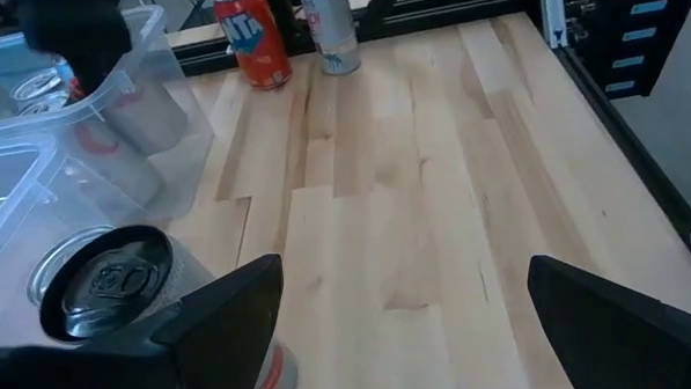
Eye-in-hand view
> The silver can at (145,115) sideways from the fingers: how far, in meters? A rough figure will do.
It's 0.24 meters to the left.
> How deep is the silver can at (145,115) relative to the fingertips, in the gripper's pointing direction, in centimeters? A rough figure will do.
Approx. 28 centimeters.
